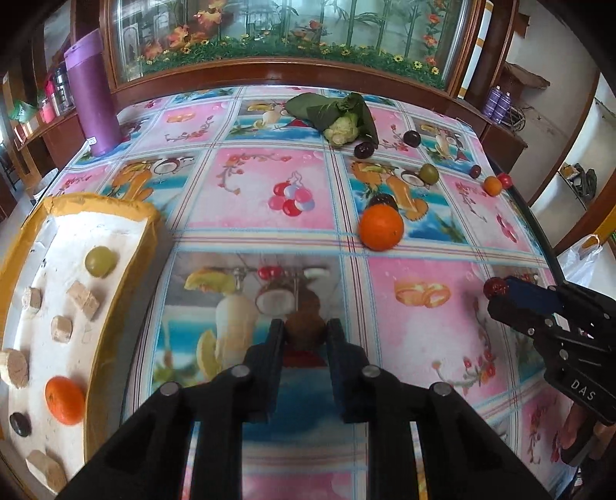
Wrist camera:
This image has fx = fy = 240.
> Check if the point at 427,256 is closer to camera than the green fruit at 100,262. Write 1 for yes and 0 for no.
0
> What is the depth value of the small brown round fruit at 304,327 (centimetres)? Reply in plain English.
It's 11.6 centimetres away.
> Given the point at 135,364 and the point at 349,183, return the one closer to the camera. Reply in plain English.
The point at 135,364.
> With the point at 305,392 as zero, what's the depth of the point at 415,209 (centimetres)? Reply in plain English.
About 9.5 centimetres.
